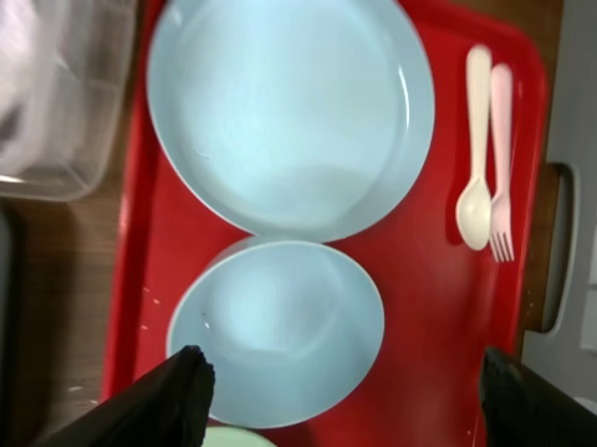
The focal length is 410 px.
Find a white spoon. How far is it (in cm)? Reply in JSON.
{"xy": [474, 205], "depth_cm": 31.8}
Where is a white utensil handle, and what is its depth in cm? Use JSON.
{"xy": [479, 56], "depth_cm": 31.3}
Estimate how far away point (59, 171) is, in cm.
21.9
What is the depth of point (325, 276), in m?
0.272
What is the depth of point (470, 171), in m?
0.324
